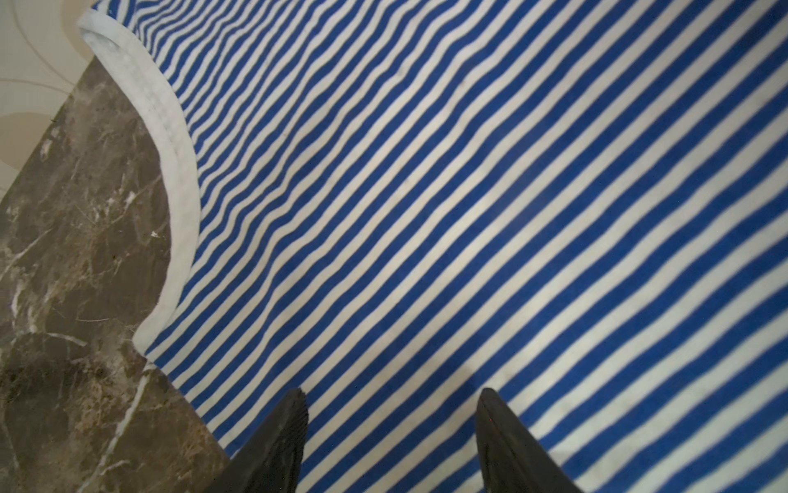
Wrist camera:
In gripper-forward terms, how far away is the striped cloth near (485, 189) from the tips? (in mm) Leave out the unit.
46
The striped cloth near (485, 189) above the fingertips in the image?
yes
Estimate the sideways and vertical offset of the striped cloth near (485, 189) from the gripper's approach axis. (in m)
0.038 right, 0.057 up
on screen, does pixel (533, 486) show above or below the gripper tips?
below
